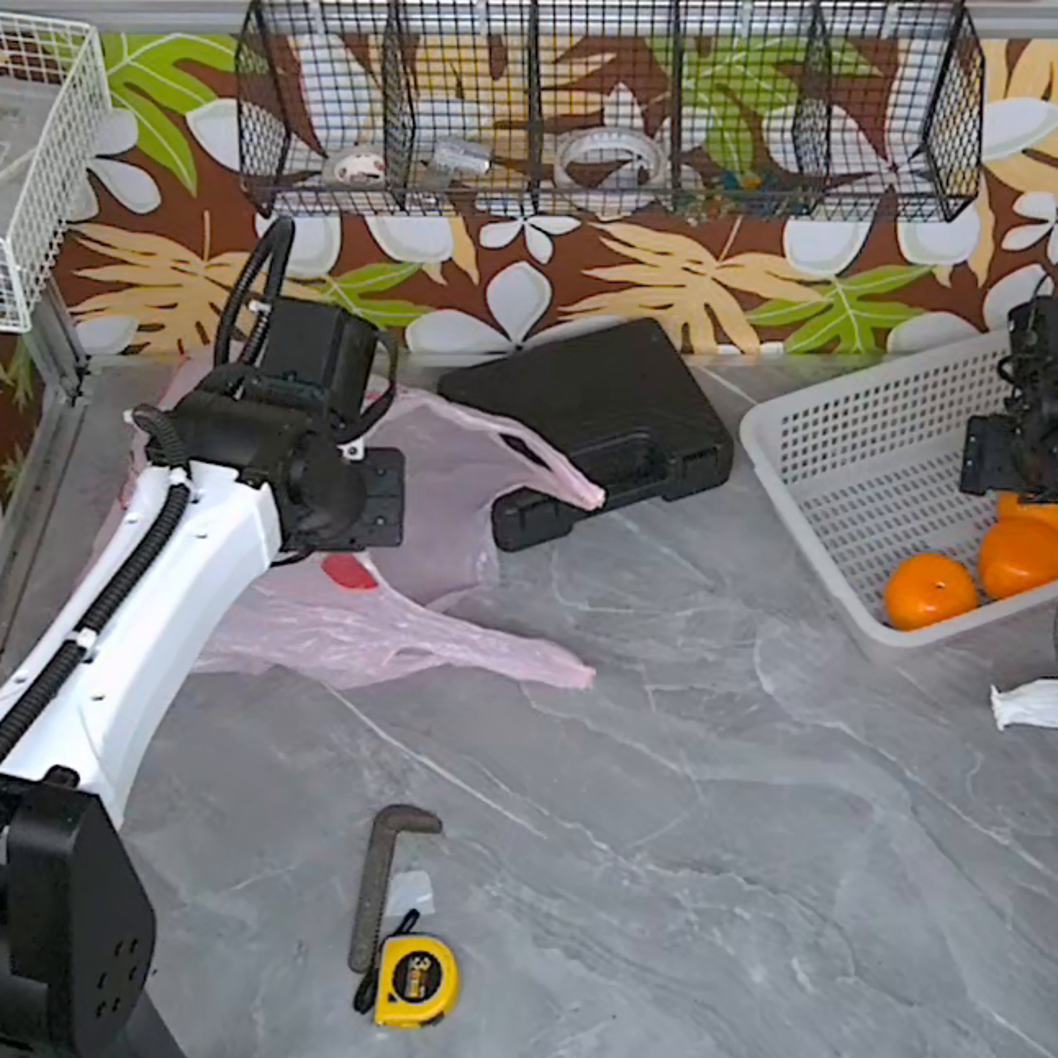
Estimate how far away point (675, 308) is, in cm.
122.5
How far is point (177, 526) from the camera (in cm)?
55.0
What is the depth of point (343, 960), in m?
0.860
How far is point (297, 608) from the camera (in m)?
0.847
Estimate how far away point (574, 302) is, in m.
1.220
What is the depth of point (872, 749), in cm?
96.6
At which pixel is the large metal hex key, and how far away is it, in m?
(388, 822), 0.915 m
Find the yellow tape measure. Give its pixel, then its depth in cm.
(418, 985), 82.3 cm
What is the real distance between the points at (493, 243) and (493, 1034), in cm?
69.8
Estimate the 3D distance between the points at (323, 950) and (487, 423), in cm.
40.6
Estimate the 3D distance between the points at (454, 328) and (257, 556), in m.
0.683
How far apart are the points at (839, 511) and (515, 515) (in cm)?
30.2
